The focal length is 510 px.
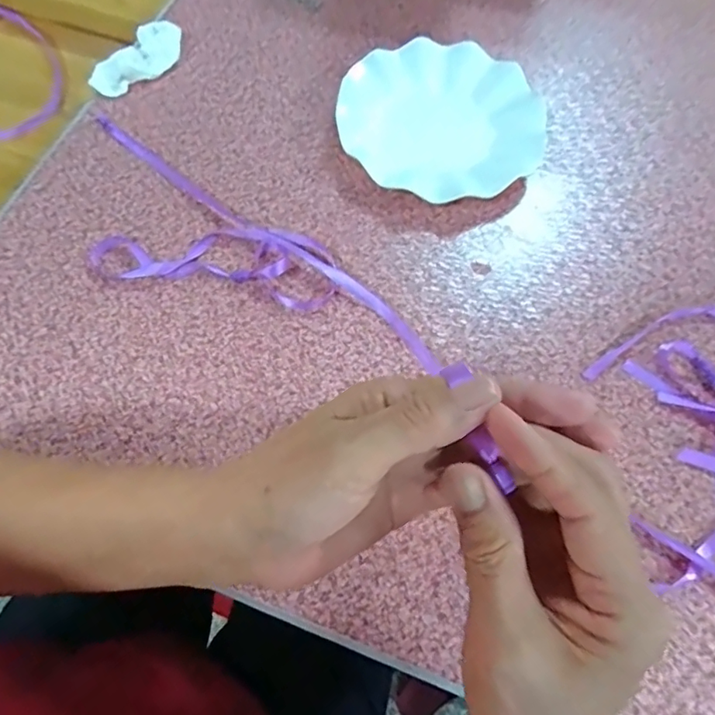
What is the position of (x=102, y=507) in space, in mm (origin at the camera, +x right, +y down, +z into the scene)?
(-110, 65, 219)

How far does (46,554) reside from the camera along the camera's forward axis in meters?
0.23

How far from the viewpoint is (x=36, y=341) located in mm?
388

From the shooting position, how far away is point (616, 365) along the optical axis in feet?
1.27

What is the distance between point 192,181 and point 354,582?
13.96 inches

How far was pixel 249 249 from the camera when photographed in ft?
1.38

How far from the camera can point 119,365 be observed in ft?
1.25

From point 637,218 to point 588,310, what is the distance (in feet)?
0.36

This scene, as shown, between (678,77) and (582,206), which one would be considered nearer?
(582,206)

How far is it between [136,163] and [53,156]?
7.4 cm

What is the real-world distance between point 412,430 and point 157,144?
0.41m

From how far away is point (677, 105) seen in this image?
1.625 feet

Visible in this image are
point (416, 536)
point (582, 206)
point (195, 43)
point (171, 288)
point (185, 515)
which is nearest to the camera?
point (185, 515)

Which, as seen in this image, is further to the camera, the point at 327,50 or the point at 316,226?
the point at 327,50

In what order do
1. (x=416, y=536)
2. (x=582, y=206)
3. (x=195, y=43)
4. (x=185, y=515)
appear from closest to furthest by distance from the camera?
1. (x=185, y=515)
2. (x=416, y=536)
3. (x=582, y=206)
4. (x=195, y=43)

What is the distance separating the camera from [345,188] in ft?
1.47

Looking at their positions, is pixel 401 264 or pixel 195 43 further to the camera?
pixel 195 43

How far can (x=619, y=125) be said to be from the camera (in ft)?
1.60

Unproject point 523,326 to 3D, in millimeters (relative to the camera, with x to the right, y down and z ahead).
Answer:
(132, -24, 403)

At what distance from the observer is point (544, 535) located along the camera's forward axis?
0.708ft

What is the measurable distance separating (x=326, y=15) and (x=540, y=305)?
1.246 feet

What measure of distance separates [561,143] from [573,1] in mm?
198

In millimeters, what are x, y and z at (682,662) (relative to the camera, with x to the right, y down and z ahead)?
(203, 190, 316)
